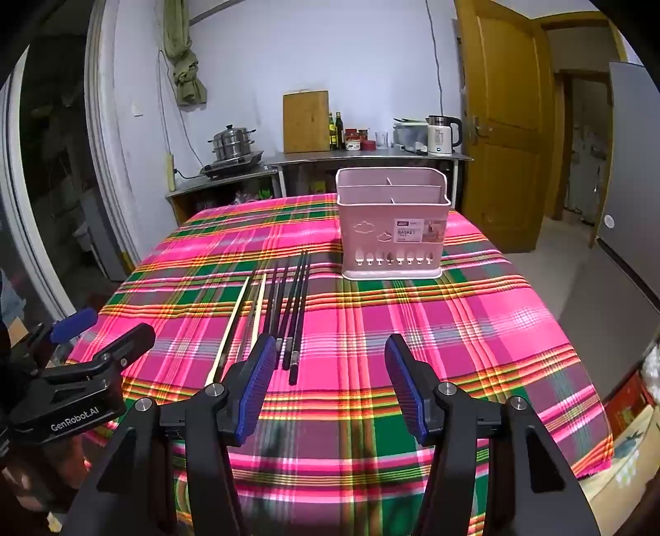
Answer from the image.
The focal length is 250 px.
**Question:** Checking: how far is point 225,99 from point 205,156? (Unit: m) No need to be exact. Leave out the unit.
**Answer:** 0.5

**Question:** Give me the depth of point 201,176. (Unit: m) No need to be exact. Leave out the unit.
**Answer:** 1.5

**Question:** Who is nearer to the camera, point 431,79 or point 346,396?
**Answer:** point 346,396

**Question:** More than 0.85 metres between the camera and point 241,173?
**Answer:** yes

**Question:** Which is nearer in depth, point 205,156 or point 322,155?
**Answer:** point 322,155

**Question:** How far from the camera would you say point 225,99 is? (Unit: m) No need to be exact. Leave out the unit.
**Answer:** 1.4

